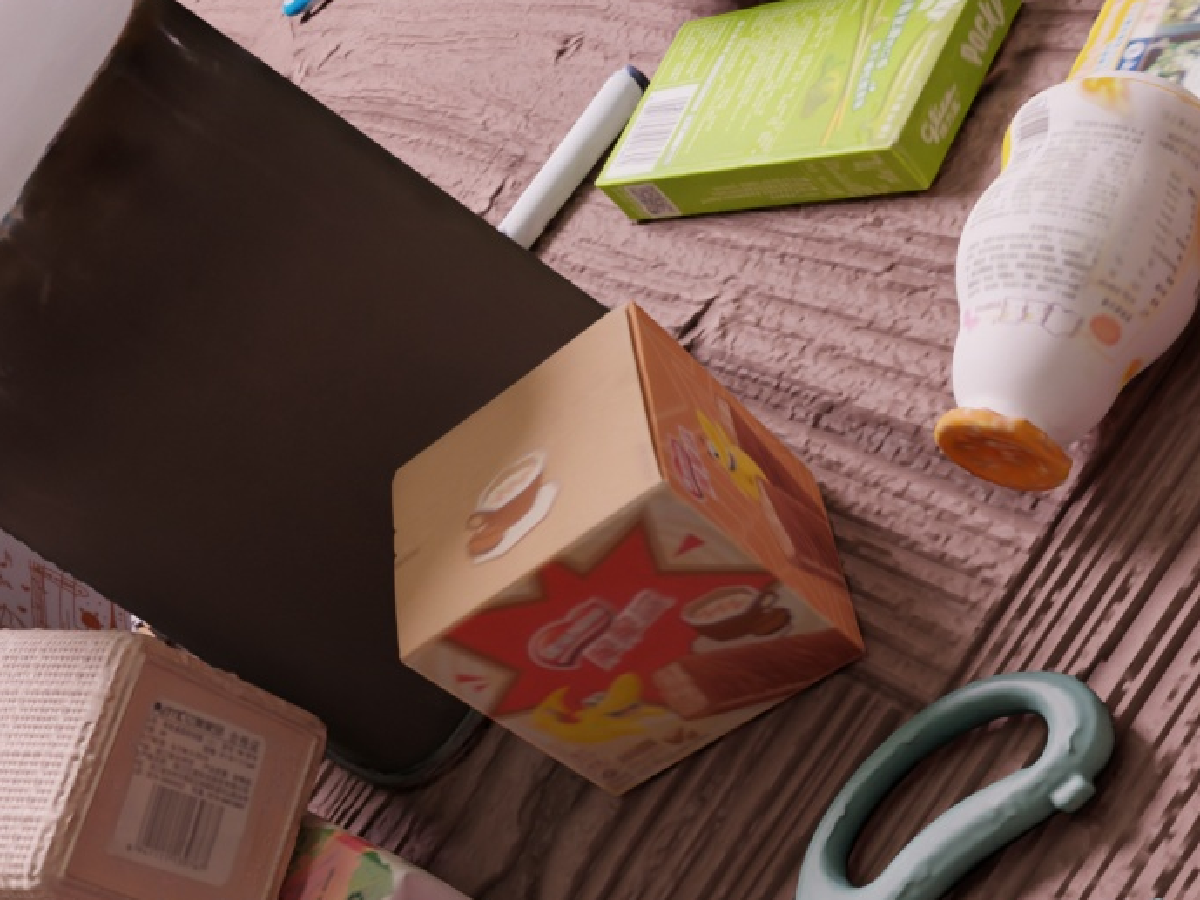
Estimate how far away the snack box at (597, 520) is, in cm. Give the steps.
Opposite edges: (425, 679), (766, 426)
Real size ≈ 12.1 cm
Size in pixels = √((766 - 425)² + (679 - 426)²) = 425 px
Focal length ≈ 1600 px
Distance = focal length · real size / size in pixels = 1600 · 12.1 / 425 = 45.6 cm
